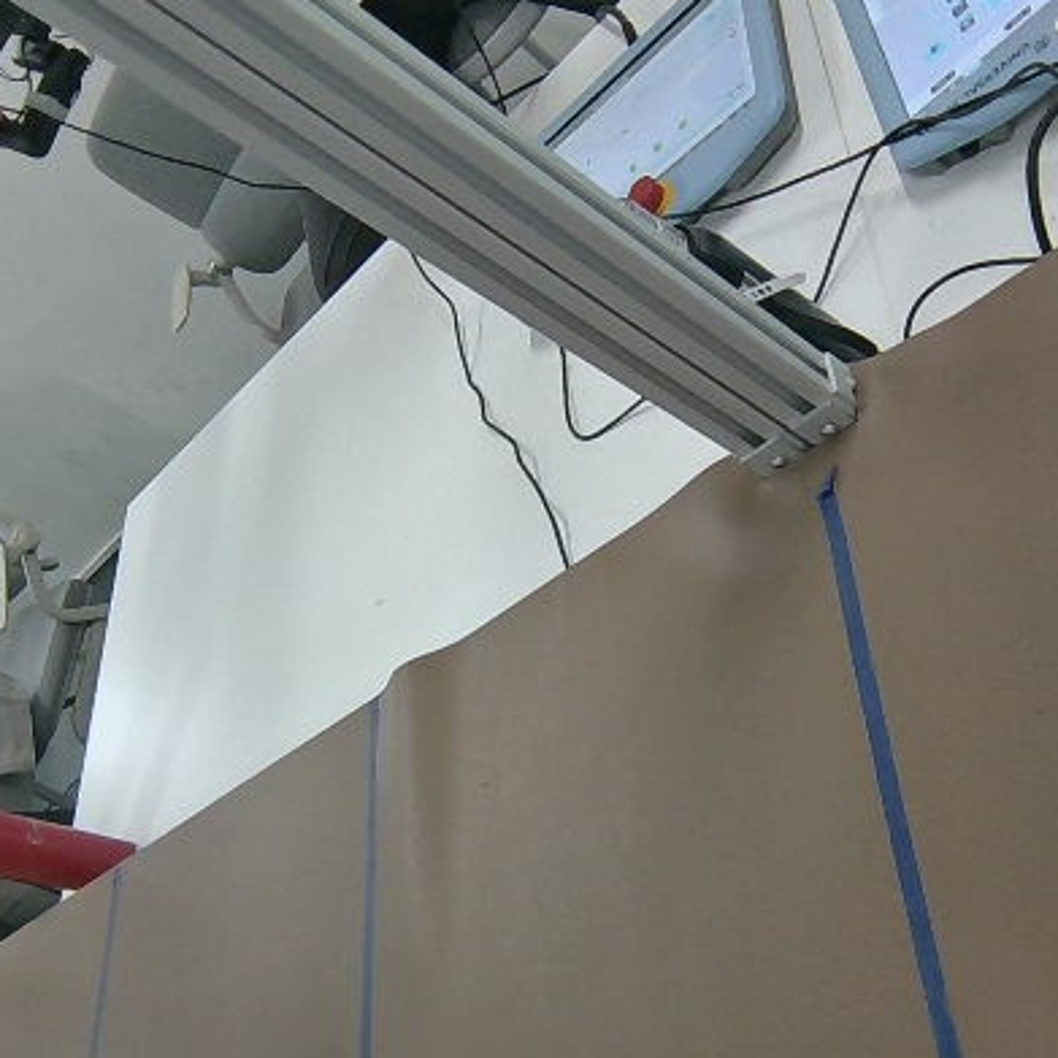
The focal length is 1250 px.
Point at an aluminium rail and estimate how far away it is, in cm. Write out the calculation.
Pixel: (474, 212)
Opposite edges: (393, 239), (483, 97)
Size in the image = √((483 - 393)² + (239 - 97)²) = 168 px
True size ≈ 6.6 cm
Depth = focal length · true size / size in the image = 1250 · 6.6 / 168 = 49.1 cm
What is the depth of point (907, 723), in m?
0.553
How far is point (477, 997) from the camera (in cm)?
70.9
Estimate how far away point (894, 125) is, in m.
0.803
